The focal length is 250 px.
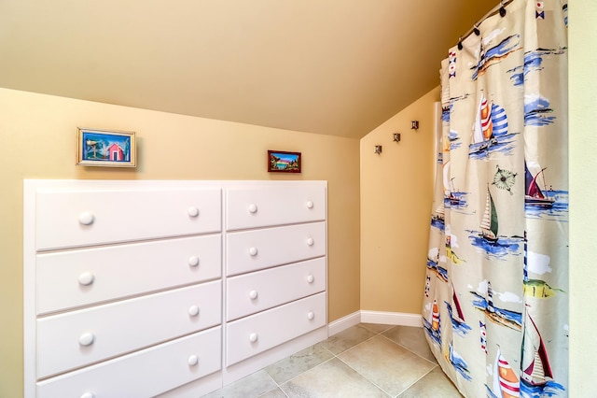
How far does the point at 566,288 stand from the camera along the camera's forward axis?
0.97 meters

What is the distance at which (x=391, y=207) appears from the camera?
215 cm

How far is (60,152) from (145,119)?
38 cm

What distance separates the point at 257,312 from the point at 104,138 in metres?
1.28

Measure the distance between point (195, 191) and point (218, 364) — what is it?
1011mm

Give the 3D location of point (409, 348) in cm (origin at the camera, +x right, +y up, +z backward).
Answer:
(81, -109, -184)

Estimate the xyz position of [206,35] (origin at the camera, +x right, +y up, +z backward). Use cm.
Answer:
(-42, 75, -115)

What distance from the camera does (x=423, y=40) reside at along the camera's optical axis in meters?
1.61

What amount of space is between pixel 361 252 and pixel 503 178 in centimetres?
127

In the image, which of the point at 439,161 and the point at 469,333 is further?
the point at 439,161

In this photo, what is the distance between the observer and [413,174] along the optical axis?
2.10 meters

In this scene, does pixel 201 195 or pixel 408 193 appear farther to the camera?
pixel 408 193

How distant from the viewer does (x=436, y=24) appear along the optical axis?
1541 millimetres

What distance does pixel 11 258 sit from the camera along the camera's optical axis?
1043 mm

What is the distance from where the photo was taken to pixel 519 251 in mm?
1098

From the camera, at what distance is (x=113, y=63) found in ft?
3.64

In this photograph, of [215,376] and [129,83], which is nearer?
[129,83]

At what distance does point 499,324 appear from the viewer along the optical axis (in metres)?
1.15

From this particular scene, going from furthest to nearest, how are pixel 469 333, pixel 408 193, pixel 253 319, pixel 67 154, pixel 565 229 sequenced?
pixel 408 193 > pixel 253 319 > pixel 469 333 > pixel 67 154 > pixel 565 229

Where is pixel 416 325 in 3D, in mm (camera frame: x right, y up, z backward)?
(992, -1062, -2123)

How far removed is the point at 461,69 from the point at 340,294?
1.76 metres

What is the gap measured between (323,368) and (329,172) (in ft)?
4.48

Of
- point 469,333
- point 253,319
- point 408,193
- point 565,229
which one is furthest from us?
point 408,193
